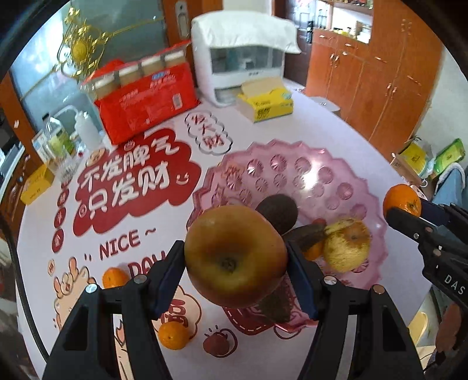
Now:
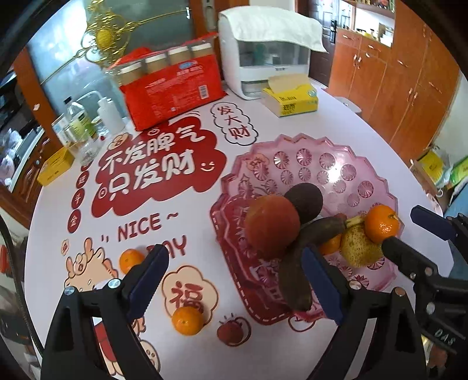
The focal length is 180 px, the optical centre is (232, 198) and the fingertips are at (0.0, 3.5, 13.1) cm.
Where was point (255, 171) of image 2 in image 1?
[228, 182]
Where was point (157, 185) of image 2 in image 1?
[134, 201]
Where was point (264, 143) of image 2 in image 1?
[237, 152]
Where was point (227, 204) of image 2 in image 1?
[201, 217]
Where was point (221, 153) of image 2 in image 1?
[196, 164]
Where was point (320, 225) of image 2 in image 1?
[297, 234]
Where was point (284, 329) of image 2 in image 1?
[270, 338]
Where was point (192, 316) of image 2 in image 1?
[177, 331]
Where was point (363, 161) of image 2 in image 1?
[341, 162]
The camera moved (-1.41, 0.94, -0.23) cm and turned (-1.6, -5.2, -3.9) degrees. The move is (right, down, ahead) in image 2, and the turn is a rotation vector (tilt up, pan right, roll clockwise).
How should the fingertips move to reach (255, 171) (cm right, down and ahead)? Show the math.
In image 1: (228, 182)
Lens distortion: small
Corrected for the turn = (228, 182) rotated by (1.6, 5.2, 3.9) degrees = (246, 177)
Parallax in x = 246 − 255 = -9 px, too small to triangulate
Estimated depth ≈ 26.6 cm
Right of the camera = (x − centre x) × depth / focal length = (255 − 232) × 26.6 / 180 = 3.4 cm
Down from the camera = (y − centre y) × depth / focal length = (171 − 198) × 26.6 / 180 = -4.0 cm
From the fingertips = (right, down, depth) − fingertips = (3.4, -4.0, 26.6) − (0.0, 3.5, 13.1) = (3.4, -7.5, 13.5) cm
If I closed now, would that point be between the fingertips? no
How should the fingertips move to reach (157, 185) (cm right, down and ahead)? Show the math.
In image 1: (134, 201)
Lens distortion: too large to triangulate
Estimated depth ≈ 32.8 cm
Right of the camera ≈ -14.6 cm
Down from the camera ≈ -2.5 cm
From the fingertips = (right, down, depth) − fingertips = (-14.6, -2.5, 32.8) − (0.0, 3.5, 13.1) = (-14.6, -6.0, 19.7) cm
If I closed now, would that point be between the fingertips? no
